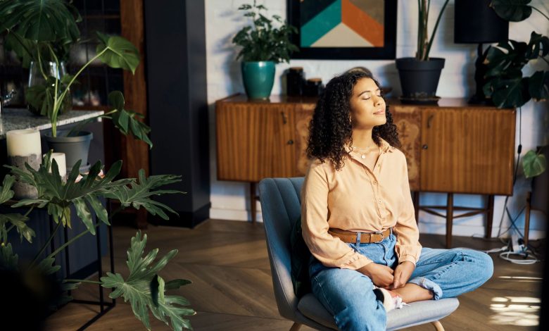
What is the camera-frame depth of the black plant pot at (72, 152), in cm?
301.2
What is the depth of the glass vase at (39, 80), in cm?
339.5
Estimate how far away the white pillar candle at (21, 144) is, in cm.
274.4
